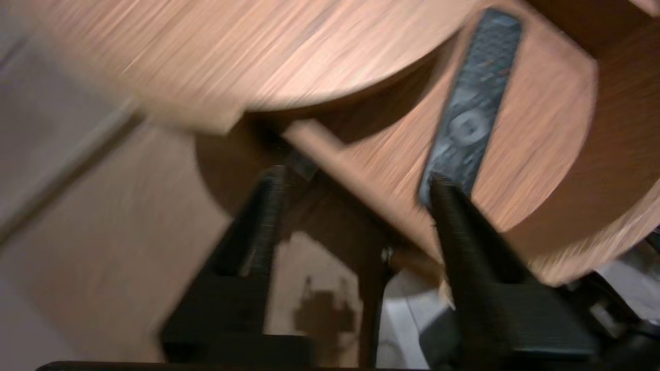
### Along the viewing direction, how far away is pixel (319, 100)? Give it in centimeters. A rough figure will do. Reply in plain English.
Roughly 24 cm from the viewpoint.

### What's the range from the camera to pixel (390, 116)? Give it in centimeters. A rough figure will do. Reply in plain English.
Depth: 33 cm.

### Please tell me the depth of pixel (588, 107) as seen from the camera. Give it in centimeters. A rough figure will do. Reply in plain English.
It's 32 cm away.

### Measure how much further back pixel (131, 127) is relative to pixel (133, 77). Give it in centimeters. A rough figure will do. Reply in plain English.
62 cm farther.

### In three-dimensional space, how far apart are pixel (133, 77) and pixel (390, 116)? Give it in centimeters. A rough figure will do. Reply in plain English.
22 cm

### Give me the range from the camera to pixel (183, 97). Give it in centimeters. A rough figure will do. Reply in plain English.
23 cm.

